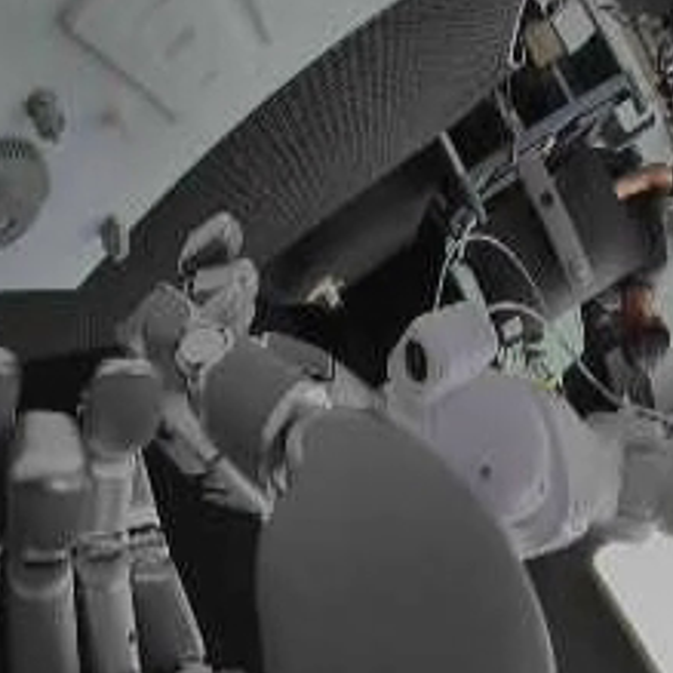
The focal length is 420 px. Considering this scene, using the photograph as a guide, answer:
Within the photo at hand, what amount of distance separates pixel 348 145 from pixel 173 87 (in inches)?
12.53

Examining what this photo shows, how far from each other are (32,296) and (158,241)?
0.133 m

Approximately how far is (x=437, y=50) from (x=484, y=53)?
0.110m

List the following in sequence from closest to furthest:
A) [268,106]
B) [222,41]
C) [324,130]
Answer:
[222,41] < [268,106] < [324,130]

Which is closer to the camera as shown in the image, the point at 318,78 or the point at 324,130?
the point at 318,78

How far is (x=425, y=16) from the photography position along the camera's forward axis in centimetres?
32.2

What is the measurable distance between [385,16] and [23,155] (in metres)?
0.259

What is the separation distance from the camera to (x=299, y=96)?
0.327 metres

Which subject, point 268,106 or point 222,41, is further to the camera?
point 268,106

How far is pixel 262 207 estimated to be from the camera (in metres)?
0.503

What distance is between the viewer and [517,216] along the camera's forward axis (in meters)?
1.356

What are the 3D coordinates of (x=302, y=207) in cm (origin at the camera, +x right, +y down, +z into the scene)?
(-4.5, -15.2, 60.8)

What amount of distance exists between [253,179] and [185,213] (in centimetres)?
7.8

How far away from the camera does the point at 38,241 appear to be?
9.02 inches

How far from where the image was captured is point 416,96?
18.88 inches

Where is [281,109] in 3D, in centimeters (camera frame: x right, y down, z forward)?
(-3.8, -14.9, 32.5)

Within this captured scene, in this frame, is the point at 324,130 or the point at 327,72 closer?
the point at 327,72

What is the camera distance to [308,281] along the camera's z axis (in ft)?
5.907

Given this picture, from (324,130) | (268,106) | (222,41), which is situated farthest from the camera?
(324,130)

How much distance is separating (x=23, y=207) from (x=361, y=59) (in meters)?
0.274

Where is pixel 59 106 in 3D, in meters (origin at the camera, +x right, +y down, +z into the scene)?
(-0.124, -0.097, 0.161)

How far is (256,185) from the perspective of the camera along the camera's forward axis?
43.0 cm

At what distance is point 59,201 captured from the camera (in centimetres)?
21.6
